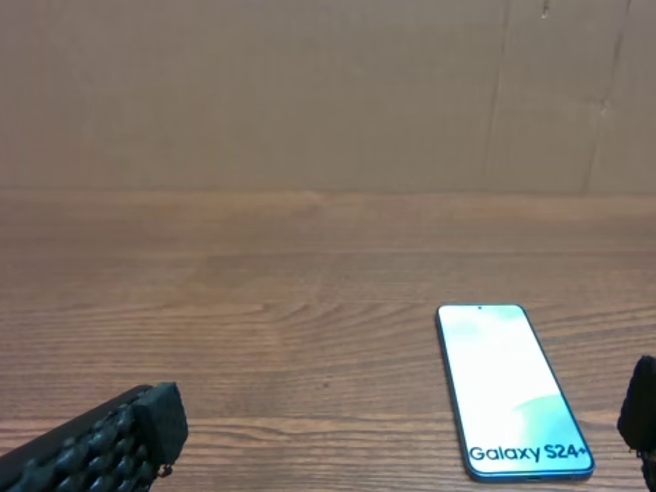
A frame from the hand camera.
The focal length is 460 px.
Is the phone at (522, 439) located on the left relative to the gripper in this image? No
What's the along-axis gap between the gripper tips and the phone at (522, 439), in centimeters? Approximately 12.9 cm
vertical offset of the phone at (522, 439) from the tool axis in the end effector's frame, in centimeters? Down 15.7 cm
